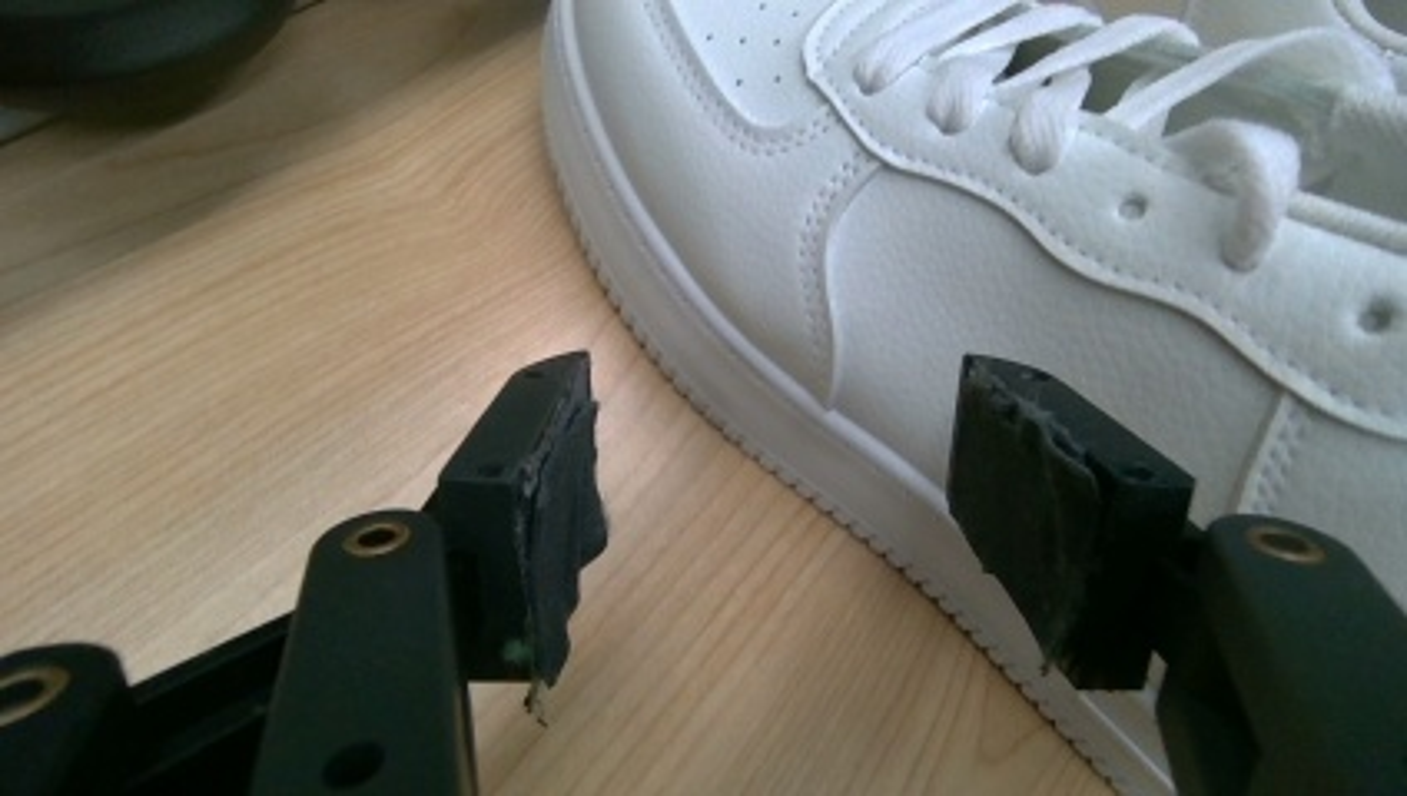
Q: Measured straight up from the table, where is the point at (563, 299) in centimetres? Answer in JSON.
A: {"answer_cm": 0.0}
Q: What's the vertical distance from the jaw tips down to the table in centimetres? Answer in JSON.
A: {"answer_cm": 5.0}
